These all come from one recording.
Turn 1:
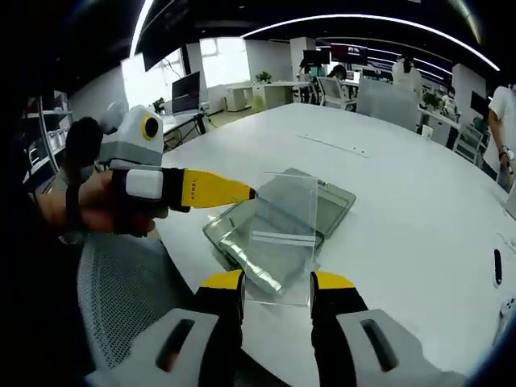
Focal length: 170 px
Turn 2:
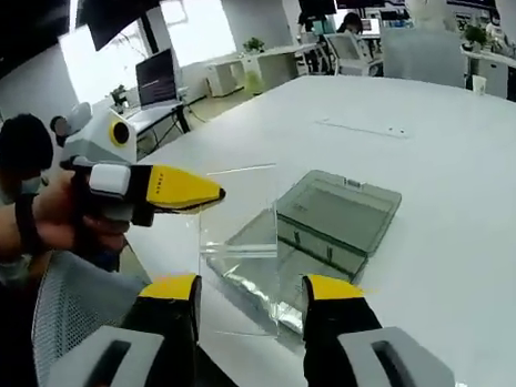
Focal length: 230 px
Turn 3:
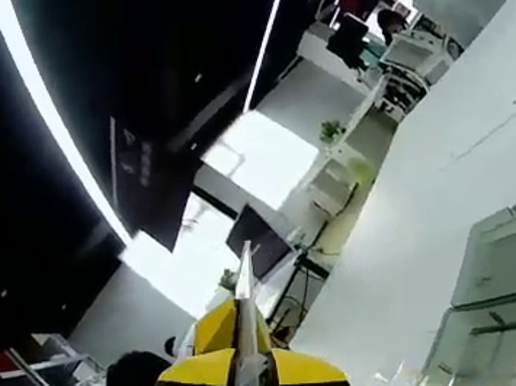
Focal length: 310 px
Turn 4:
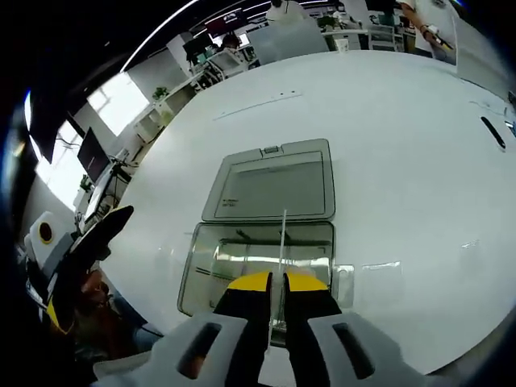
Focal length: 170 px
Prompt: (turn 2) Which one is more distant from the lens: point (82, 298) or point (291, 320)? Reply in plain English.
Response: Of point (82, 298) and point (291, 320), the one sitting further away is point (291, 320).

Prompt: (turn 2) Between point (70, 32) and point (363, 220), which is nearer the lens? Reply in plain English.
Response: Comparing point (363, 220) with point (70, 32), the nearer to the camera is point (363, 220).

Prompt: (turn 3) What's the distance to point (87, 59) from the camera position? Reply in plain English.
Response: In camera coordinates, point (87, 59) has a depth of 2141mm.

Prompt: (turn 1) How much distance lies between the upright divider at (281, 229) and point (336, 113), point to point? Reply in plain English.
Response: The Euclidean distance from the upright divider at (281, 229) to point (336, 113) measures 1023mm.

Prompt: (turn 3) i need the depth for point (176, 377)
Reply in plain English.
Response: The scene depth at point (176, 377) is 74mm.

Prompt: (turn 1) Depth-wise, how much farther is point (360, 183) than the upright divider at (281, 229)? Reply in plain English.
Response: The distance from the camera to point (360, 183) exceeds that to the upright divider at (281, 229) by 261mm.

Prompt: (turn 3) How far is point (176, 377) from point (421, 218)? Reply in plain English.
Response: Between point (176, 377) and point (421, 218), the distance is 614mm.

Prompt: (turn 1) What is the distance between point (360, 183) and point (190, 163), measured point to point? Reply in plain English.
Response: The real-world distance between point (360, 183) and point (190, 163) is approximately 547mm.

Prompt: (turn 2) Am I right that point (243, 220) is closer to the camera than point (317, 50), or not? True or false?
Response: true

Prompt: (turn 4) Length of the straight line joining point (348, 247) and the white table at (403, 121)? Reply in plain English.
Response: The distance separating point (348, 247) and the white table at (403, 121) is roughly 269mm.

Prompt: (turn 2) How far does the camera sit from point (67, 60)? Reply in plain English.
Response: In camera coordinates, point (67, 60) has a depth of 2562mm.

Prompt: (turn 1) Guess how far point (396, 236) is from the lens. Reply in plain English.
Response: Point (396, 236) is at a depth of 260mm.

